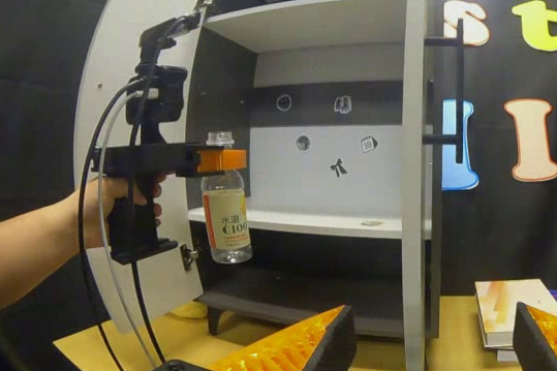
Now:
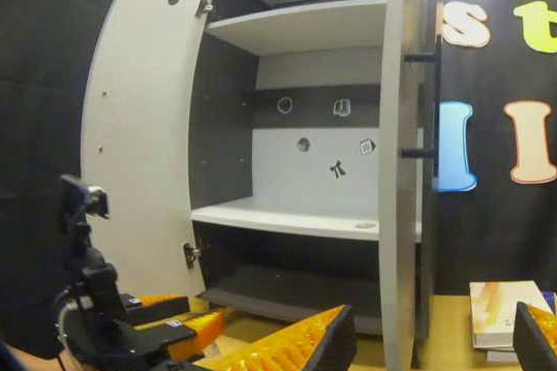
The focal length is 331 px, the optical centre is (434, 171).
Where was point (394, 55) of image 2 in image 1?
[416, 40]
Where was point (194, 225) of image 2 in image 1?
[192, 226]
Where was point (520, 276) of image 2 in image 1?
[524, 274]
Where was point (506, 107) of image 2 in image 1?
[507, 105]
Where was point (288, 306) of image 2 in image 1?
[287, 308]
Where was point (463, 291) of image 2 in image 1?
[468, 291]
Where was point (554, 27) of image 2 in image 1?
[552, 26]
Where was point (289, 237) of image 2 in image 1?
[289, 238]
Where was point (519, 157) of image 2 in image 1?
[520, 155]
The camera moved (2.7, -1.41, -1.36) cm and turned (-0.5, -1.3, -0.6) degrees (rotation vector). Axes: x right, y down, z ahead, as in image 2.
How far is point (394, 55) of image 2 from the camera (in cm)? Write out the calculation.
Same point in image 1: (416, 40)
Lens distortion: too large to triangulate
Depth by eye ≈ 27.0 cm
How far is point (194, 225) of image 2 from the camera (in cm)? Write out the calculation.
Same point in image 1: (192, 226)
Lens distortion: too large to triangulate
Depth by eye ≈ 57.3 cm
